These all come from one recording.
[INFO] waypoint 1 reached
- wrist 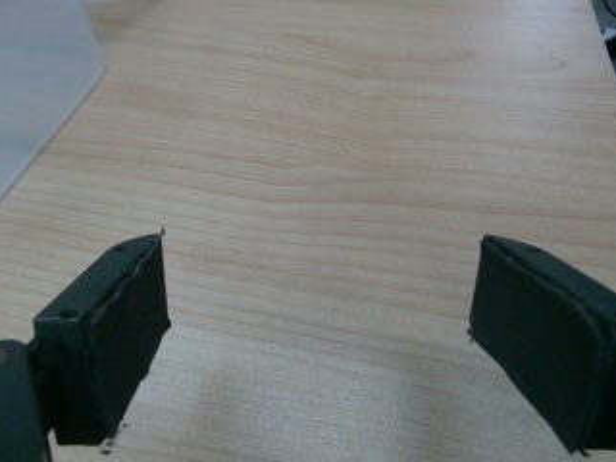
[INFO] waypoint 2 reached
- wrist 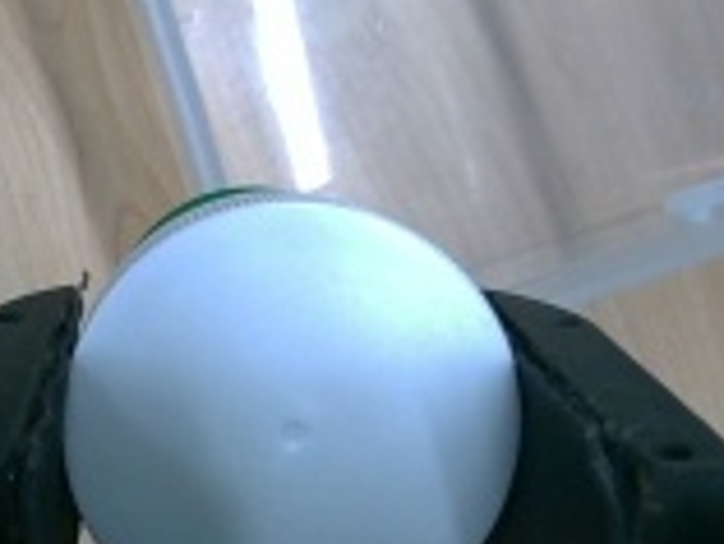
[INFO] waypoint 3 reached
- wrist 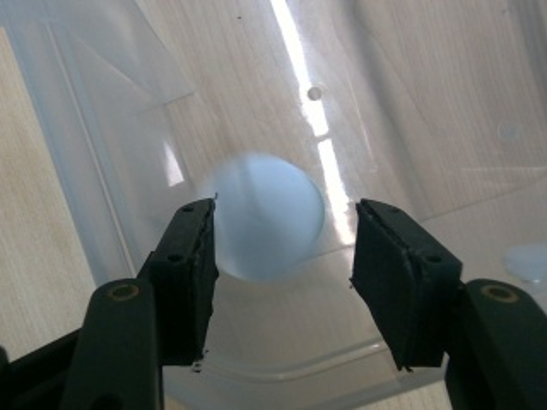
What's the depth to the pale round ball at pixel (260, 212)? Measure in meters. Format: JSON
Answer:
{"value_m": 0.168}
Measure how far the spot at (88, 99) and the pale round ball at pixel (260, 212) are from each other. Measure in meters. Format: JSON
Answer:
{"value_m": 0.097}
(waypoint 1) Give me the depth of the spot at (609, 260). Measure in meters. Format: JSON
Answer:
{"value_m": 0.144}
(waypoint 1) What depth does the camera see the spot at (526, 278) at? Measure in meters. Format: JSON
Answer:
{"value_m": 0.081}
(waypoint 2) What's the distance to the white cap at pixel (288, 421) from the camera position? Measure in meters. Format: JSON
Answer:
{"value_m": 0.085}
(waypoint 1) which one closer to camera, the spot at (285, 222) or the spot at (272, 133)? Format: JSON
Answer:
{"value": "spot at (285, 222)"}
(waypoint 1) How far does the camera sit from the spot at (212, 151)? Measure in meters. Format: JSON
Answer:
{"value_m": 0.176}
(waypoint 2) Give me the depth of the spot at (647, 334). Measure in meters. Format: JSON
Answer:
{"value_m": 0.302}
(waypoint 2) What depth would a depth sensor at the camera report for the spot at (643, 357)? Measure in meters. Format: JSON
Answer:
{"value_m": 0.301}
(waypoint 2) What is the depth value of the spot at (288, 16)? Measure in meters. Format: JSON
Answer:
{"value_m": 0.285}
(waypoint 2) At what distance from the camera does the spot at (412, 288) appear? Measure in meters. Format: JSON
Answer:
{"value_m": 0.088}
